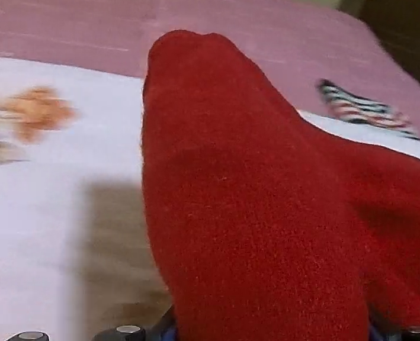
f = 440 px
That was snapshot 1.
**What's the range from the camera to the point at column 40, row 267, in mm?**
Its depth is about 267 mm.

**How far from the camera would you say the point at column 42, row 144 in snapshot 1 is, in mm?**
About 359 mm.

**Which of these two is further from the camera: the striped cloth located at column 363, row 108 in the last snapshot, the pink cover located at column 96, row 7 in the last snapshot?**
It's the pink cover.

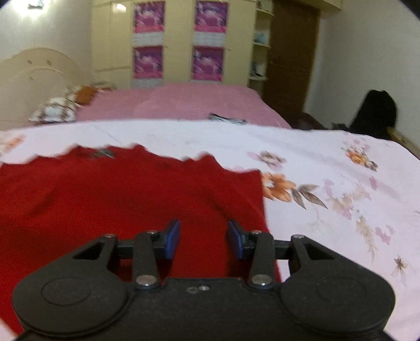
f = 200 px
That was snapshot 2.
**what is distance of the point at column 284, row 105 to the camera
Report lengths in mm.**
That's 2792 mm.

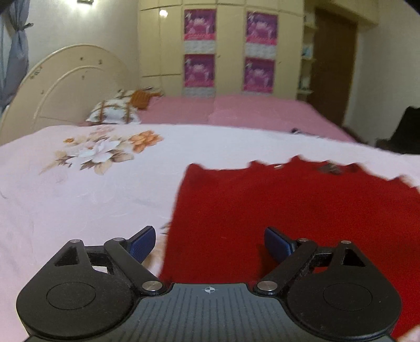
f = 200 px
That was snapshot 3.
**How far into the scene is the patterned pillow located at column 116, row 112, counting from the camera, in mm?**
Its depth is about 1106 mm.

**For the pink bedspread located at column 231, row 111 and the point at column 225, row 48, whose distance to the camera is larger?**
It would be the point at column 225, row 48.

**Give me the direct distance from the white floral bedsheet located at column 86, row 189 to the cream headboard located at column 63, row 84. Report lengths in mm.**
~1237 mm

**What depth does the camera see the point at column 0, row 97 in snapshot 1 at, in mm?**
The depth is 397 mm.

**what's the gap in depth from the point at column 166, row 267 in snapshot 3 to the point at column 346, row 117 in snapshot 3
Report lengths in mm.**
About 2481 mm.

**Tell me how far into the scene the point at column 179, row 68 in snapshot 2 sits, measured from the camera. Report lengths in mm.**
About 2075 mm from the camera.

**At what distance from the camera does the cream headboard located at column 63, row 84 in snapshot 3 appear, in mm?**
Roughly 908 mm from the viewpoint.

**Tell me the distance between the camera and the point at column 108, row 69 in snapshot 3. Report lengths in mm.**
Close to 1382 mm.

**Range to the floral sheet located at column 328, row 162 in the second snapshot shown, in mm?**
Close to 292 mm.

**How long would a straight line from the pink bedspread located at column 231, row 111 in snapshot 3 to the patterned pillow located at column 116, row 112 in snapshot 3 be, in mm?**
Somewhere around 769 mm.

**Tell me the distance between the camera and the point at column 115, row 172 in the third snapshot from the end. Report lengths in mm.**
353 mm.

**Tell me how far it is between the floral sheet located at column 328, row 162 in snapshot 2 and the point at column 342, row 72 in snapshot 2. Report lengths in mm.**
Best guess: 2654 mm.

